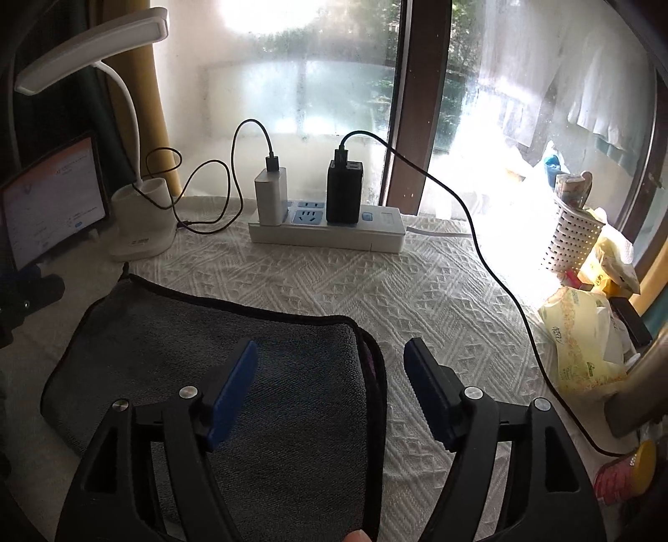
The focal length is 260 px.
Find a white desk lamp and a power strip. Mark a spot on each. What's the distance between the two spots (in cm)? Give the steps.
White desk lamp: at (147, 228), depth ≈ 28.5 cm
Power strip: at (379, 230), depth ≈ 29.0 cm
Offset across the image ≈ 31.0 cm
Depth offset = 29.0 - 28.5 = 0.5 cm
Distance = √(offset across the image² + depth offset²) = √(31.0² + 0.5²) = 31.0 cm
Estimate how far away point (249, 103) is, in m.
0.385
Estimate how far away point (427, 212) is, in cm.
46.1
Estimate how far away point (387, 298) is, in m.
0.246
